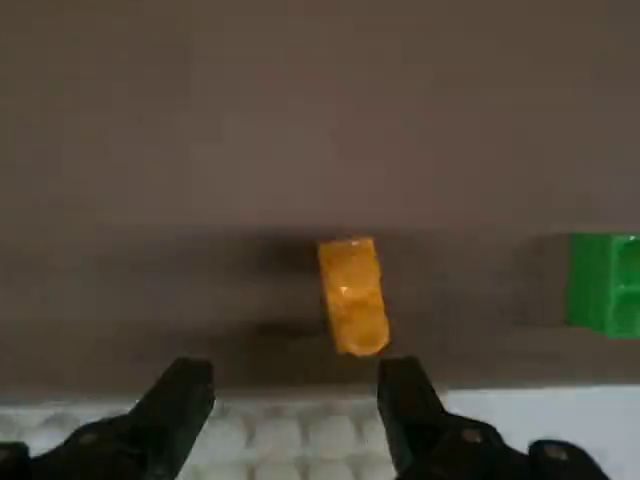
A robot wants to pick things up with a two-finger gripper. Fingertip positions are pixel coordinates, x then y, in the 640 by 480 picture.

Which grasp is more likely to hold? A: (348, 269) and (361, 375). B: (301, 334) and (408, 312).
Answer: B

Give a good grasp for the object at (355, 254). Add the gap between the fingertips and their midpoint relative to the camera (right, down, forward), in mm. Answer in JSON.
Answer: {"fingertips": [[305, 297], [392, 284]], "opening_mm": 52, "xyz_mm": [15, 28, 230]}

